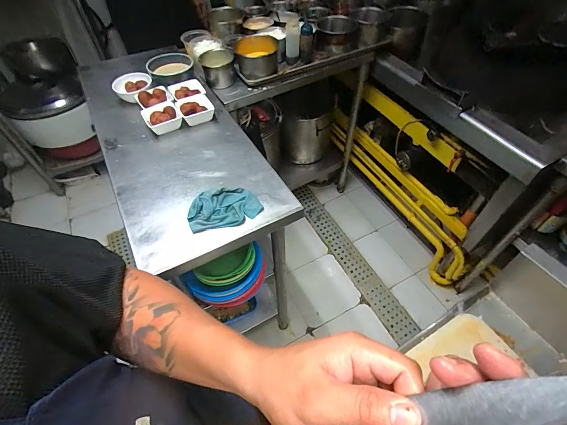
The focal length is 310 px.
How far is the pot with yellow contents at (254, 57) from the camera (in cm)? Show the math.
Edges: (256, 34), (256, 79)
Real span ≈ 16.4 cm
Span in the image = 79 − 34 = 45 px
Depth = focal length × real span / span in the image = 310 × 16.4 / 45 = 113.0 cm
